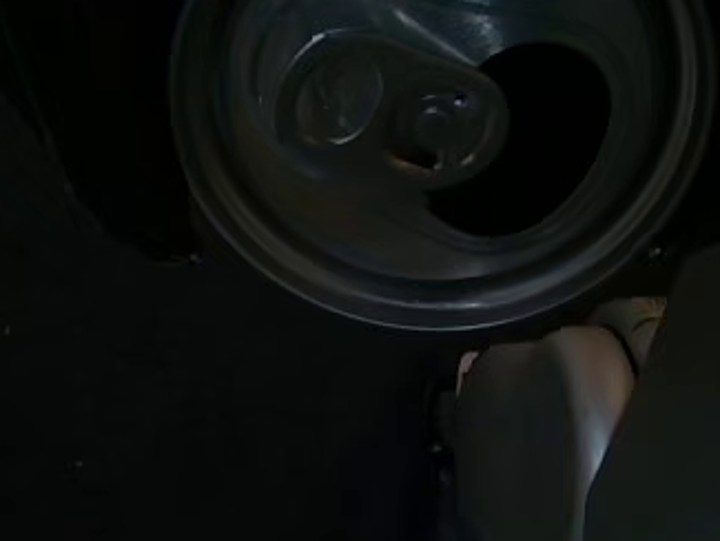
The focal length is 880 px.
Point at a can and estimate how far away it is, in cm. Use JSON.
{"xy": [444, 52], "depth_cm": 7.8}
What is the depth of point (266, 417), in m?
0.583
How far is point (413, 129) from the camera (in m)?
0.083
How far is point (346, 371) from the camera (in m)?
0.588
